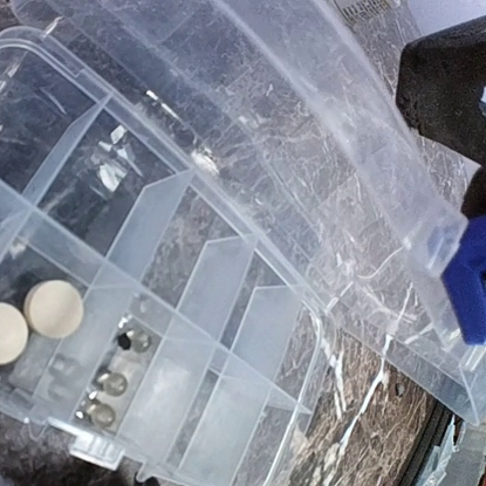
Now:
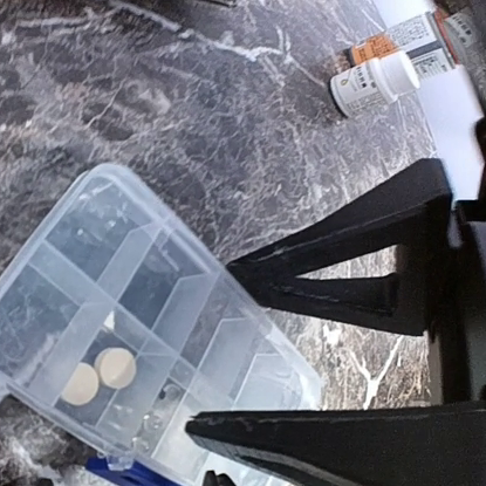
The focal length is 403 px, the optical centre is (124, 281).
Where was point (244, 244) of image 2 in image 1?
[230, 149]
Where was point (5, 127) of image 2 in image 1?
out of view
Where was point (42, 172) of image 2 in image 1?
out of view
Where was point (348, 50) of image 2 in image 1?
out of view
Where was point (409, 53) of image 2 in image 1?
out of view
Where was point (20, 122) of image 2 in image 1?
out of view
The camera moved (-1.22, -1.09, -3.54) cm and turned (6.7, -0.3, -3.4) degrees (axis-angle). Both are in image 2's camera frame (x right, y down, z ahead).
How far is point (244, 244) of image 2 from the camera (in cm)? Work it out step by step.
Same point in image 1: (230, 149)
Lens distortion: too large to triangulate
Estimated depth ≈ 16.2 cm
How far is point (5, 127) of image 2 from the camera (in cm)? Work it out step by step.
Same point in image 1: out of view, so can't triangulate
Estimated depth ≈ 11.2 cm
